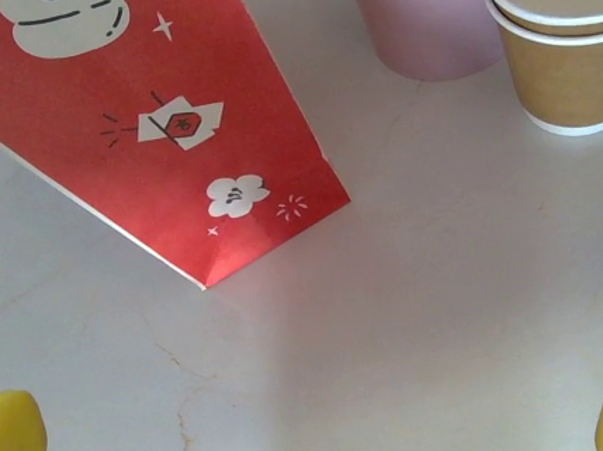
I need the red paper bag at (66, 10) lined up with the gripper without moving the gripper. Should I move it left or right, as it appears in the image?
right
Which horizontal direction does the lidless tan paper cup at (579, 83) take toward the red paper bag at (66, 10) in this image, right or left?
left
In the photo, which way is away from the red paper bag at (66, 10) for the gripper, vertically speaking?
down
